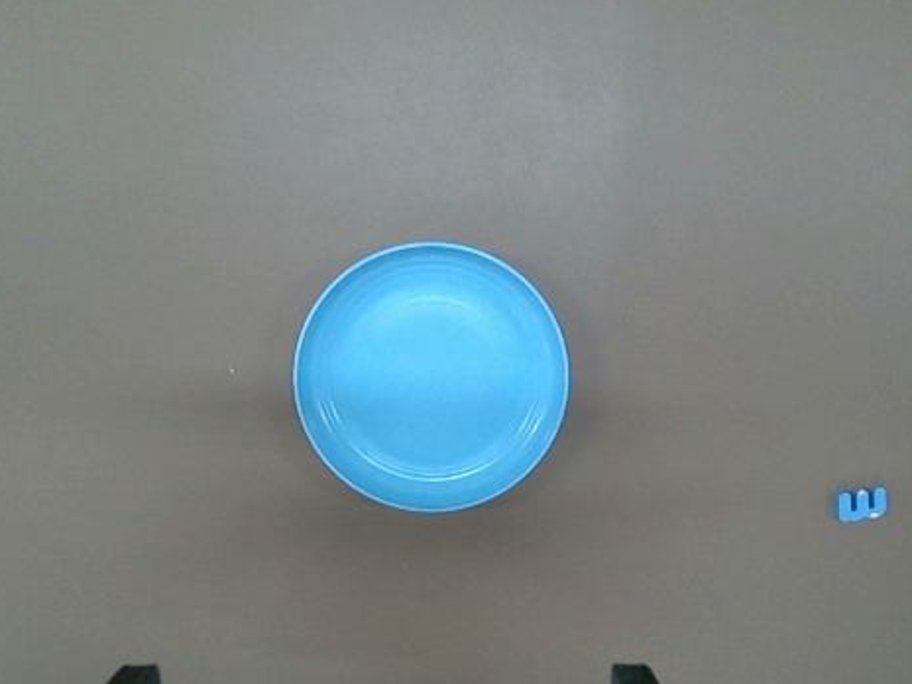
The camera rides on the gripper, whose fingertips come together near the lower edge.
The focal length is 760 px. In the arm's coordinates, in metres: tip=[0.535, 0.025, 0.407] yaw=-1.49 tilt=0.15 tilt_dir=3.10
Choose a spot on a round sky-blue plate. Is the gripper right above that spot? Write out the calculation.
Round sky-blue plate: pixel (433, 366)
Where the gripper would land: (431, 349)
Offset right in the image ≈ 0.001 m
Offset up in the image ≈ -0.013 m
Image right, in the arm's axes = (cos(yaw), sin(yaw)) = (cos(-1.49), sin(-1.49)) = (0.081, -0.997)
Image up, in the arm's axes = (-sin(yaw), cos(yaw)) = (0.997, 0.081)
Move = offset right * image right + offset up * image up = 0.001 * (0.081, -0.997) + (-0.013) * (0.997, 0.081) = (-0.013, -0.002) m
Goal = tip + move = (0.535, 0.025) + (-0.013, -0.002) = (0.522, 0.023) m
Length of the move = sqrt((-0.013)^2 + (-0.002)^2) = 0.013 m
Lined up (within 0.02 m)? 0.013 < 0.02, so yes
